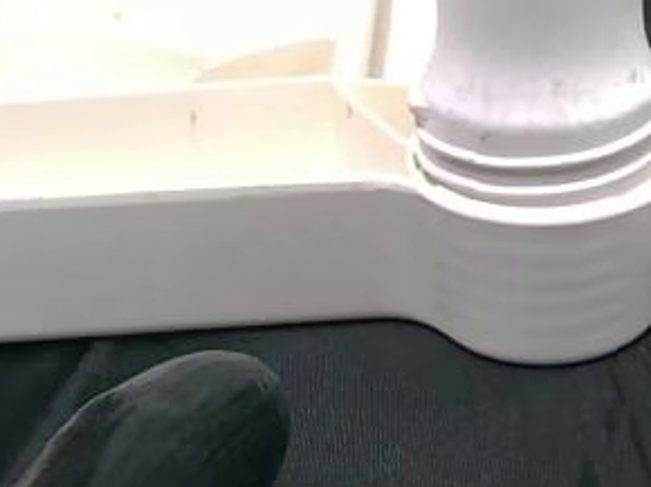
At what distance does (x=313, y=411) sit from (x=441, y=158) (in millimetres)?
53

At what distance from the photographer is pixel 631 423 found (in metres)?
0.155

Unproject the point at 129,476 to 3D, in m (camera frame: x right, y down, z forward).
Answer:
(-0.015, 0.018, 0.072)

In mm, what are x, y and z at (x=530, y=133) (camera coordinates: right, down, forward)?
(36, -20, 159)

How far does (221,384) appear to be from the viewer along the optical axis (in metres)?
0.090

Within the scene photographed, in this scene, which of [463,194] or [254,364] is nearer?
[254,364]

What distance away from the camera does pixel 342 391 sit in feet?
0.574

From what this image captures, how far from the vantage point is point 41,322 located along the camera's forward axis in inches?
7.75

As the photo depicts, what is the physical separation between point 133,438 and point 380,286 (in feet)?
0.366

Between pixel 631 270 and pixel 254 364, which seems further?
pixel 631 270

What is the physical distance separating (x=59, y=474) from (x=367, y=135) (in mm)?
140

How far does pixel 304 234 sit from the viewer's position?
18.3cm

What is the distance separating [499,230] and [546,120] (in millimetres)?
21

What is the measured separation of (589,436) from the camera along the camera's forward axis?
0.506 ft

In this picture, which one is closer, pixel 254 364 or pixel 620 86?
pixel 254 364

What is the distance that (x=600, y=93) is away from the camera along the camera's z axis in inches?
6.12

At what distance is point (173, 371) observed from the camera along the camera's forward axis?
9.0 centimetres

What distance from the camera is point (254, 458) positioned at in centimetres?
9.2

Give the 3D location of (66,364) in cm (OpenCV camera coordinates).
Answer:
(-5.1, 2.4, 19.1)

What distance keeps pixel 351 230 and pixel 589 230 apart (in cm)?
4.8

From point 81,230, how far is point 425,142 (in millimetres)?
70
